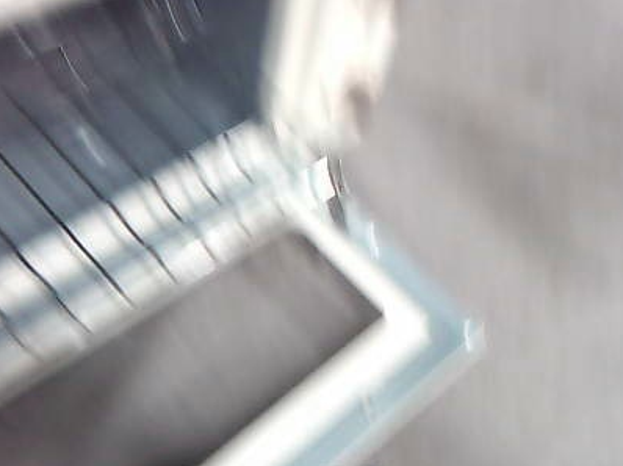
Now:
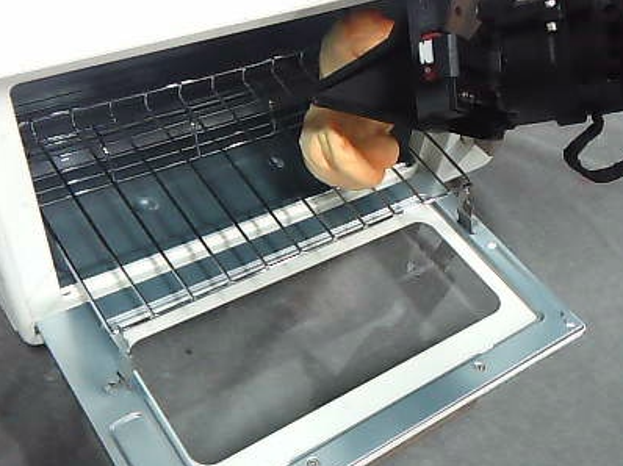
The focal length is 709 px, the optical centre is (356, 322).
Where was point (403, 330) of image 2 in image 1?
[278, 360]
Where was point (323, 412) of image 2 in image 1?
out of view
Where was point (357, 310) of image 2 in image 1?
[222, 342]
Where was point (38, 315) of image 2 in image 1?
out of view
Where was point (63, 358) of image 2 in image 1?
out of view
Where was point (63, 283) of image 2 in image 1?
out of view
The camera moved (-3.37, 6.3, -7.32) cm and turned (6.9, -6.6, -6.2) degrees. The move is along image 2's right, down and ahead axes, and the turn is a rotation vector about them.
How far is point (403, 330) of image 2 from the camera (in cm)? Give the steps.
Match in image 1: (278, 360)
Lens distortion: small
Without the rotation = (278, 360) rotated by (-6.9, 6.6, 6.2) degrees = (351, 442)
Parallax in y = 442 - 330 = 112 px
Pixels from centre = 442 - 322 = 120 px
Depth = (focal length * move down - pixels from centre * move ahead) / parallax = (709 * 6.3 - 120 * (-7.32)) / 112 = (4466.7 - (-878.4)) / 112 = 5345.1 / 112 = 47.7 cm
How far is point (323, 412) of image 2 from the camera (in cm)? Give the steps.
Match in image 1: out of view, so can't triangulate
Estimated depth ≈ 38.9 cm
